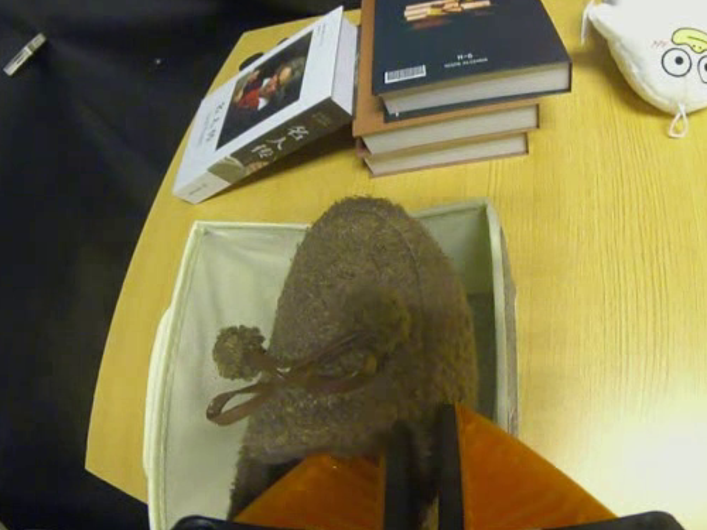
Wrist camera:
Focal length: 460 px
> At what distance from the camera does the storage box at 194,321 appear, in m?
roughly 0.286 m
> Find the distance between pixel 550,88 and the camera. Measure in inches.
roughly 13.4 in
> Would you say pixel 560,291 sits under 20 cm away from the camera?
no
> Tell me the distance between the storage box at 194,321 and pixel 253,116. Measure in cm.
roughly 29.6 cm
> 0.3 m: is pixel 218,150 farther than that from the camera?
yes
